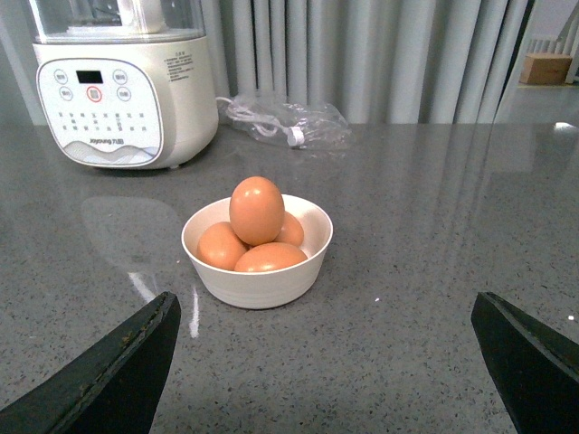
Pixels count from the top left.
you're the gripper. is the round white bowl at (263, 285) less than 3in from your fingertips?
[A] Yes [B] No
[B] No
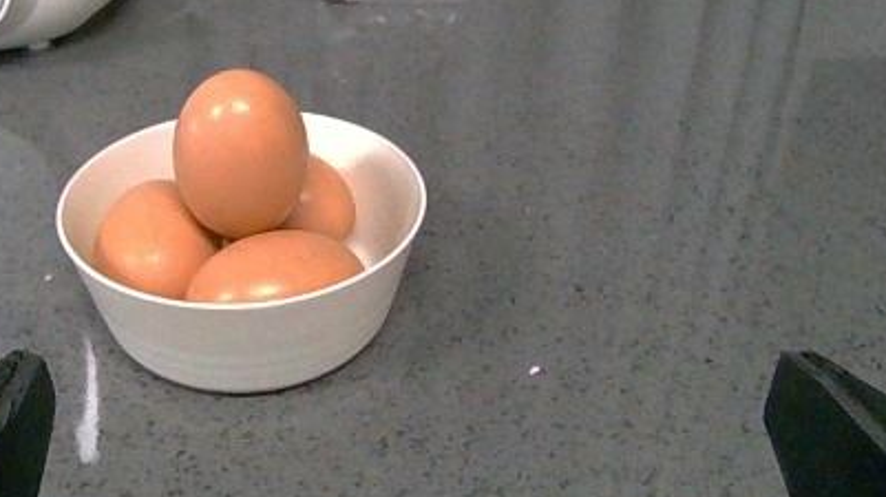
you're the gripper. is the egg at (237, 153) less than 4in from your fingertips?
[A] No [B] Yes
[A] No
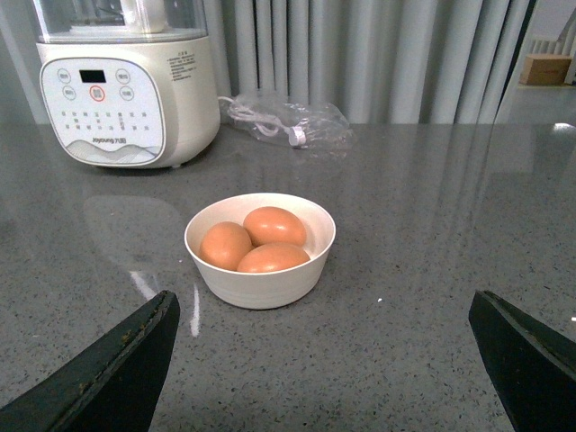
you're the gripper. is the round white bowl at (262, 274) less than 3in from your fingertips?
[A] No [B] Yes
[A] No
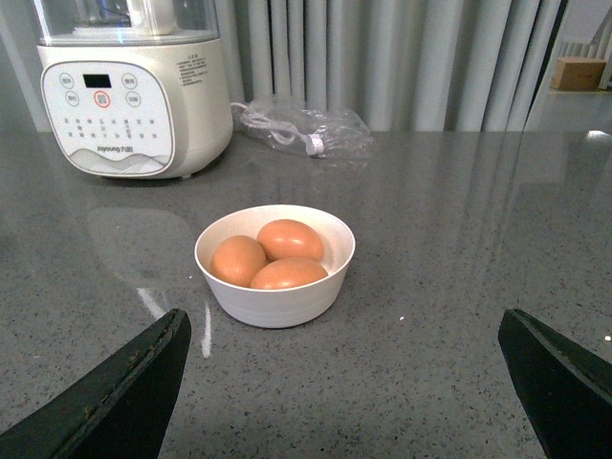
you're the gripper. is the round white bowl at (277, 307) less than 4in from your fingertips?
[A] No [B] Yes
[A] No
